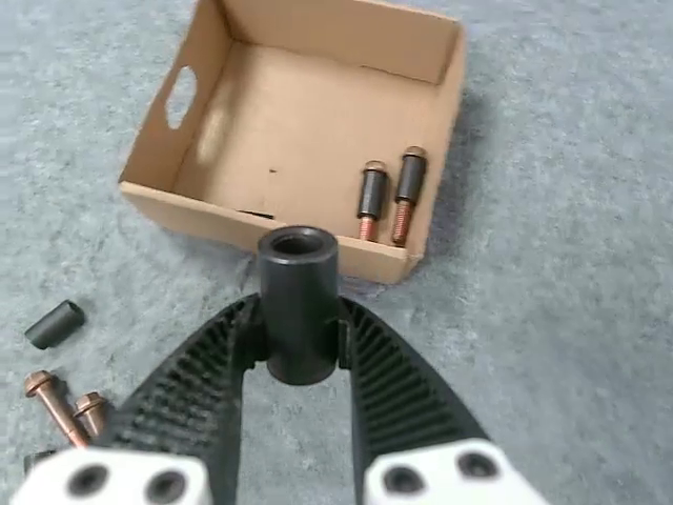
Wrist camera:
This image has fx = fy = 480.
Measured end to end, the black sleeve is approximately four centimetres.
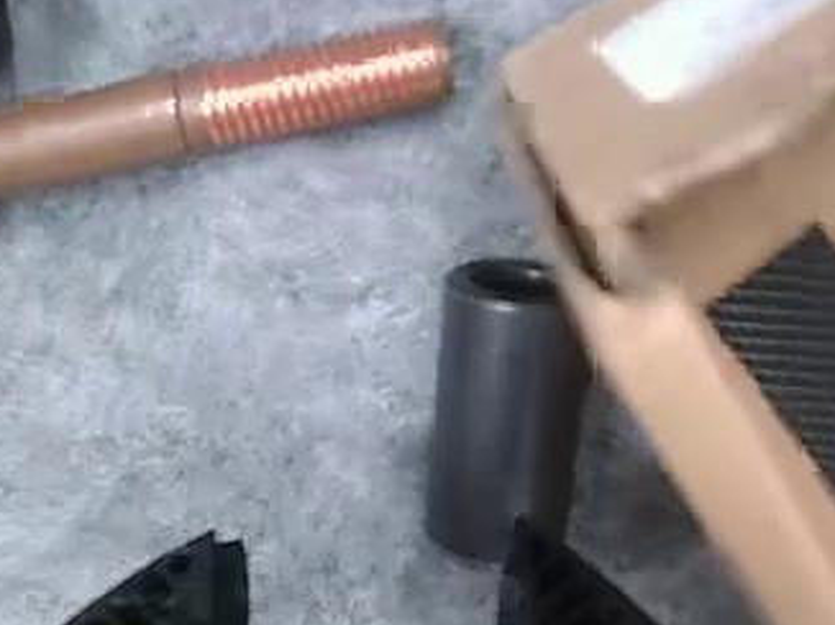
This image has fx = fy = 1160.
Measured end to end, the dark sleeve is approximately four centimetres.
